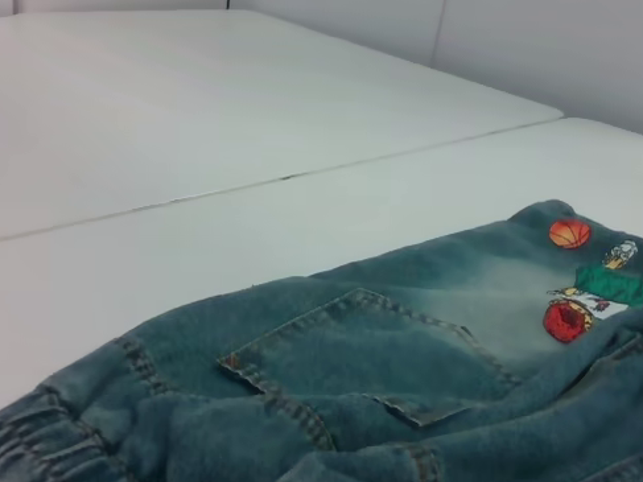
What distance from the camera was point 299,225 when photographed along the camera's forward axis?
0.574m

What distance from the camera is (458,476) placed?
322 mm

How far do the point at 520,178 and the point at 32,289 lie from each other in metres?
0.465

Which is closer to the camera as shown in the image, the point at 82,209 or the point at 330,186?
the point at 82,209

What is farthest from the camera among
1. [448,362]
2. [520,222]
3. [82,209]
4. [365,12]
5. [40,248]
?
[365,12]

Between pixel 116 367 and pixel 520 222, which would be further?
pixel 520 222

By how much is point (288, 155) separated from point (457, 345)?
31.5cm

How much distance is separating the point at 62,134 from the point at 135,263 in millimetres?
239

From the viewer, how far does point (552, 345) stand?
46.5 centimetres

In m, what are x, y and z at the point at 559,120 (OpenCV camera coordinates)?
(0.277, -0.140, 0.962)

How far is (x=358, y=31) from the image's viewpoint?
1228mm

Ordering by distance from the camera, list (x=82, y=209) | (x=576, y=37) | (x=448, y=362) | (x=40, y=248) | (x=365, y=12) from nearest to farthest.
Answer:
(x=448, y=362) → (x=40, y=248) → (x=82, y=209) → (x=576, y=37) → (x=365, y=12)

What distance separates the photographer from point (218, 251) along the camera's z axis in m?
0.516

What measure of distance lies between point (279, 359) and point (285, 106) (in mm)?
495

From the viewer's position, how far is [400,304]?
1.540 ft

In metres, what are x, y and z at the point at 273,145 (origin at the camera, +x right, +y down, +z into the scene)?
(-0.043, -0.085, 0.725)

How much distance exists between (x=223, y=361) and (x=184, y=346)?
0.067 feet

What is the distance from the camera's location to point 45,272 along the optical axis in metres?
0.457

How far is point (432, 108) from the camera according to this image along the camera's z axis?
3.048 ft

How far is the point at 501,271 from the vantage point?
1.781 ft

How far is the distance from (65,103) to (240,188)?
230 mm

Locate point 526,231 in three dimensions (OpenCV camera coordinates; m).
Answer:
(0.153, -0.007, 0.610)

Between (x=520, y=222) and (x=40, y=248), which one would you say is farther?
(x=520, y=222)
